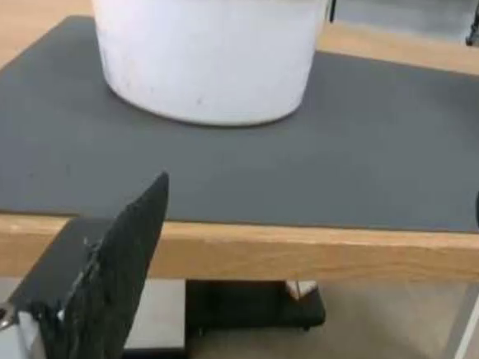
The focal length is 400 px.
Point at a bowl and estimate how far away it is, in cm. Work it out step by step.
Pixel: (204, 37)
Opposite edges: (92, 1), (312, 63)
Apparent size = sqrt((312 - 92)**2 + (63 - 1)**2) = 229 px
Actual size ~ 18.9 cm
Distance = focal length * actual size / apparent size = 400 * 18.9 / 229 = 33.0 cm
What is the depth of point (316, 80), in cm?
50.2
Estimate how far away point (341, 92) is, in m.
0.479
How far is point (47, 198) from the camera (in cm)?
24.3
